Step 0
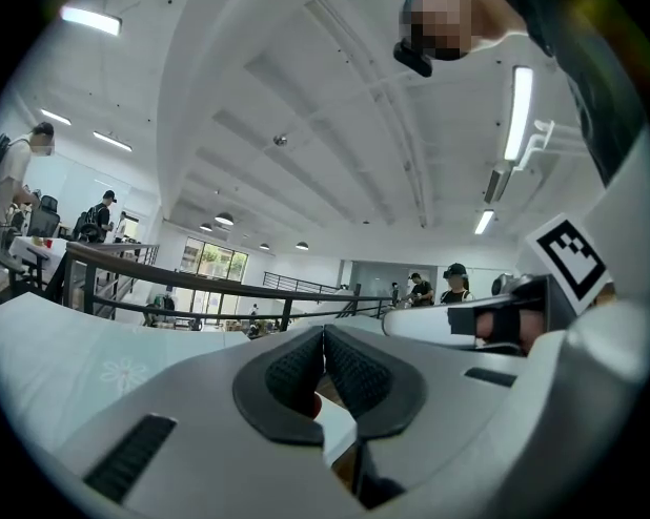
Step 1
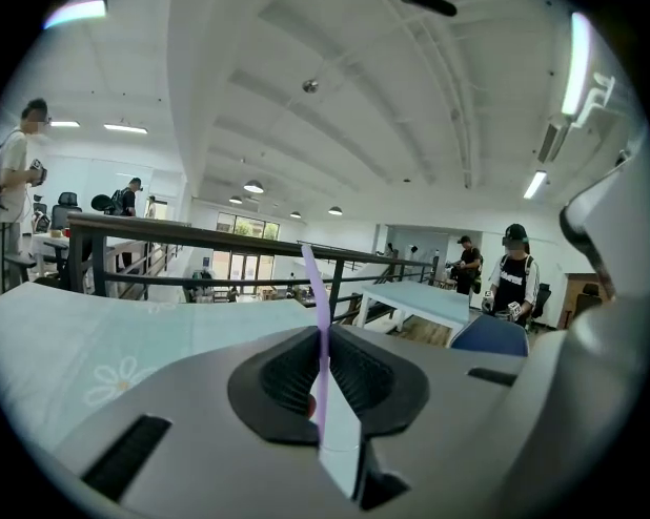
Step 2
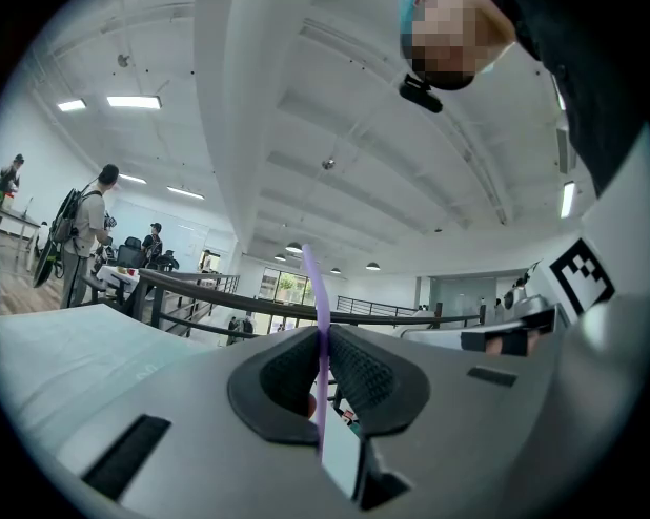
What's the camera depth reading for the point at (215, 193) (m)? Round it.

3.9m

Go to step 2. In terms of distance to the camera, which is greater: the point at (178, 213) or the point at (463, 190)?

the point at (178, 213)

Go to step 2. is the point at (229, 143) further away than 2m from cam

no

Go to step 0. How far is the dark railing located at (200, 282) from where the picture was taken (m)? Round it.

0.8m

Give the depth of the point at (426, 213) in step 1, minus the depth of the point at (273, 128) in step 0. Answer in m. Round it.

2.1m

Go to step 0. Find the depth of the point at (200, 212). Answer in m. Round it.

5.4m

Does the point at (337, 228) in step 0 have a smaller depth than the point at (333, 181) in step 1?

no

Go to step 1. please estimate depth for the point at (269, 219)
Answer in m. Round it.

6.5m

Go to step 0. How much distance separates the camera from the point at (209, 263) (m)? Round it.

5.8m

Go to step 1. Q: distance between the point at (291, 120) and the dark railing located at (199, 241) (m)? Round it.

3.5m

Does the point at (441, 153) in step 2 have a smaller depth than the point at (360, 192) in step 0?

yes

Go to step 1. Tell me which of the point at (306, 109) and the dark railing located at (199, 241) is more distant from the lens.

the point at (306, 109)

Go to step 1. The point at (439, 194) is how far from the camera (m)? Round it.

4.0m

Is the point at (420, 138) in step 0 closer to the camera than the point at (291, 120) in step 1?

yes

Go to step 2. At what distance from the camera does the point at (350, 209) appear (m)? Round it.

4.4m

